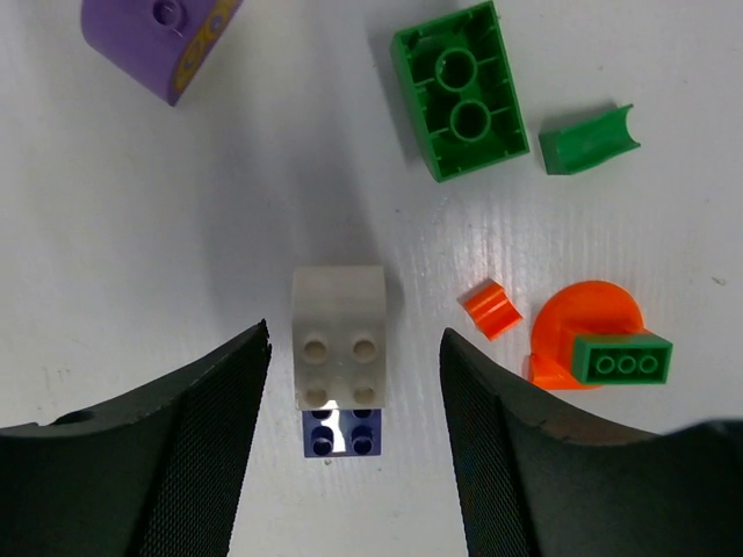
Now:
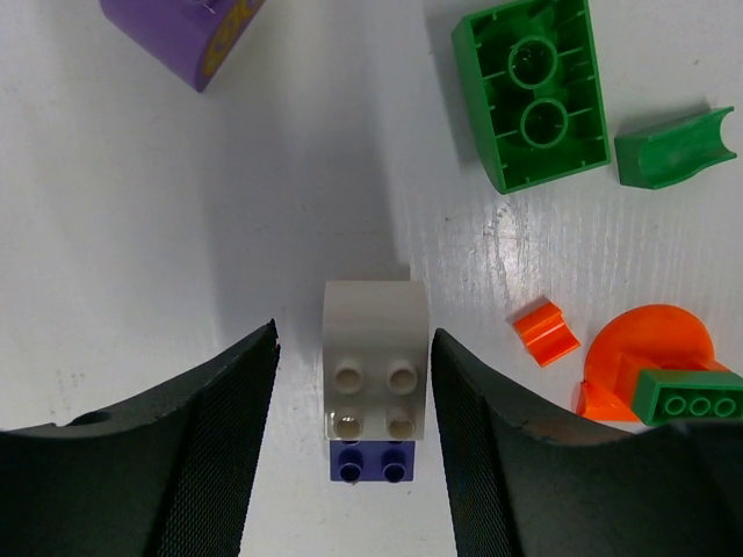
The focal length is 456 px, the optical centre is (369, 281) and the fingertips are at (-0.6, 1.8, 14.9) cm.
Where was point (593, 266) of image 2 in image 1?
[530, 248]
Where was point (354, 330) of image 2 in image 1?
[319, 307]
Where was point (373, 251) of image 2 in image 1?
[335, 241]
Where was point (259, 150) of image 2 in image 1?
[228, 156]
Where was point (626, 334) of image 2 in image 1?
[564, 308]
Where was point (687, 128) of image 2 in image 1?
[595, 121]
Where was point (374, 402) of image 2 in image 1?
[339, 371]
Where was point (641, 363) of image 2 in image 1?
[577, 332]
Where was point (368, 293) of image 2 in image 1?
[331, 275]
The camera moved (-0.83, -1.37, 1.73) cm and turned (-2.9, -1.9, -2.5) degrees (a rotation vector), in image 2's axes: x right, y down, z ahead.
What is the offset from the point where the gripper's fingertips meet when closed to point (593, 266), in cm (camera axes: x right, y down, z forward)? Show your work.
Same point in image 1: (530, 248)
Lens distortion: small
Without the rotation = (530, 248) rotated by (2.9, 1.9, 2.5) degrees = (550, 232)
Parallax in x = 550 - 593 = -43 px
Pixels from centre = 550 - 369 = 181 px
Depth = (focal length * move right - pixels from centre * move ahead) / parallax = (456 * (-0.83) - 181 * 1.73) / (-43) = (-378.48 - 313.13) / (-43) = -691.61 / (-43) = 16.1 cm
Right of the camera = (x - centre x) * depth / focal length = (593 - 369) * 16.1 / 456 = 7.9 cm
Down from the camera = (y - centre y) * depth / focal length = (266 - 281) * 16.1 / 456 = -0.5 cm
Offset = (right, down, depth) - fingertips = (7.9, -0.5, 16.1) - (-0.6, 1.8, 14.9) = (8.5, -2.3, 1.2) cm
Between the fingers? no
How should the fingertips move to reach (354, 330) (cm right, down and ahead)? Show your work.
Same point in image 1: (319, 307)
Lens distortion: small
Without the rotation = (319, 307) rotated by (2.9, 1.9, 2.5) degrees = (334, 282)
Parallax in y = 282 - 330 = -48 px
Pixels from centre = 282 - 281 = 1 px
Depth = (focal length * move down - pixels from centre * move ahead) / parallax = (456 * (-1.37) - 1 * 1.73) / (-48) = (-624.72 - 1.73) / (-48) = -626.45 / (-48) = 13.1 cm
Right of the camera = (x - centre x) * depth / focal length = (354 - 369) * 13.1 / 456 = -0.4 cm
Down from the camera = (y - centre y) * depth / focal length = (330 - 281) * 13.1 / 456 = 1.4 cm
Offset = (right, down, depth) - fingertips = (-0.4, 1.4, 13.1) - (-0.6, 1.8, 14.9) = (0.2, -0.4, -1.8) cm
Between the fingers? maybe
